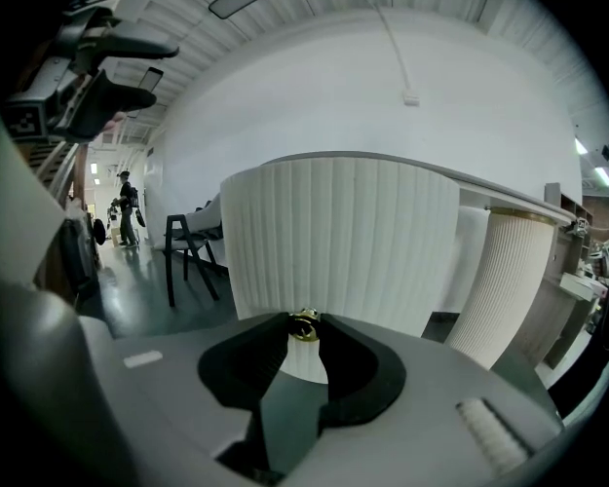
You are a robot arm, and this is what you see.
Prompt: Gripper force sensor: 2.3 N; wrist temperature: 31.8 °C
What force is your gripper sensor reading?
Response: 2.3 N

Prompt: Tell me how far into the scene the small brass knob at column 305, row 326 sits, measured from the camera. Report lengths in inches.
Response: 3.9

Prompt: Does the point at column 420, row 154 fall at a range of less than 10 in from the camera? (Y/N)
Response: N

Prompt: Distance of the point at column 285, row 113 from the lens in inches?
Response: 30.4

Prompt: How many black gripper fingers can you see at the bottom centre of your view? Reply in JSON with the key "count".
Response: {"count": 2}

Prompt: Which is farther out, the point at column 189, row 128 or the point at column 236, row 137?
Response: point at column 189, row 128

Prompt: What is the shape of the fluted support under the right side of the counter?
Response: Cylindrical, like a column

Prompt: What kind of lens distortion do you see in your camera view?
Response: Strong fisheye distortion

